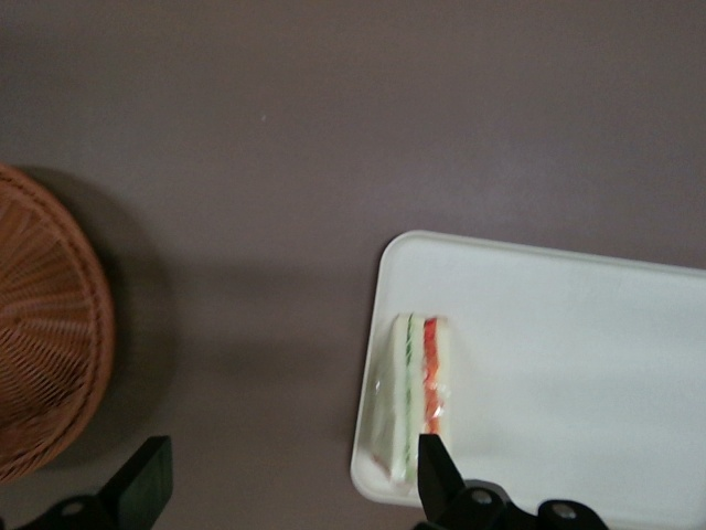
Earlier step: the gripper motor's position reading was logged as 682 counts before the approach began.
From this vantage point, how far off is the sandwich at (412, 393), in m? 0.35m.
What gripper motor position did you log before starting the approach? The logged gripper motor position was 682 counts.
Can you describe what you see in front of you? A white tray with rounded corners sits on a plain greyish-brown surface, with a wrapped sandwich near its left end. A round reddish-brown wicker basket is partly visible at the left edge. The black fingers of my gripper show along the bottom.
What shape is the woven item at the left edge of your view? Round
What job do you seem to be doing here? I seem to be moving a wrapped sandwich between the tray and the basket, though one image doesn't show which way.
